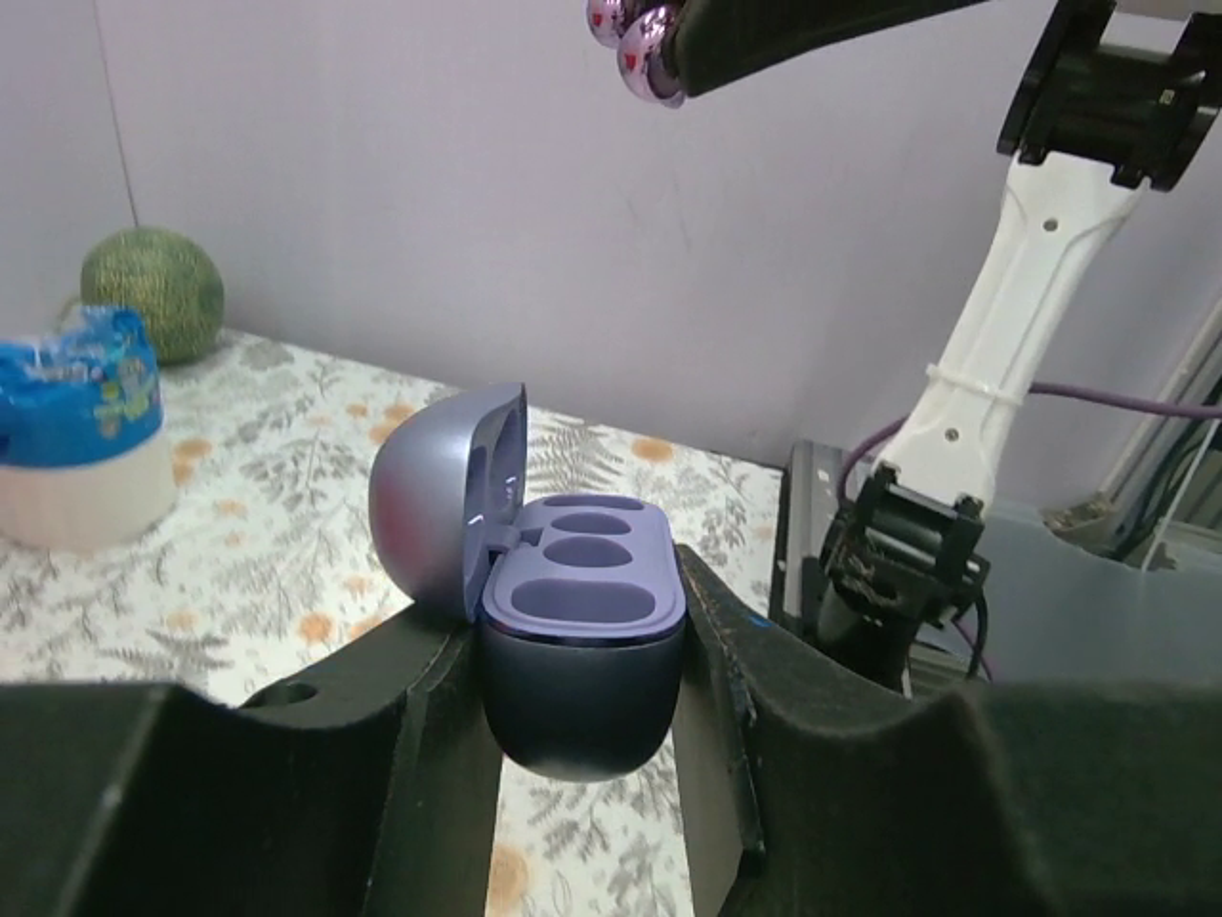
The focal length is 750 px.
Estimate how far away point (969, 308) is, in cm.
40.7
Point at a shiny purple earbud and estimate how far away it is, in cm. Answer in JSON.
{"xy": [642, 67], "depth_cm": 15.1}
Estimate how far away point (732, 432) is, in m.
0.758
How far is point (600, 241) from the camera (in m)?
0.694
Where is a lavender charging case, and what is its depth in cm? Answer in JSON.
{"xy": [566, 581], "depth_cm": 10.0}
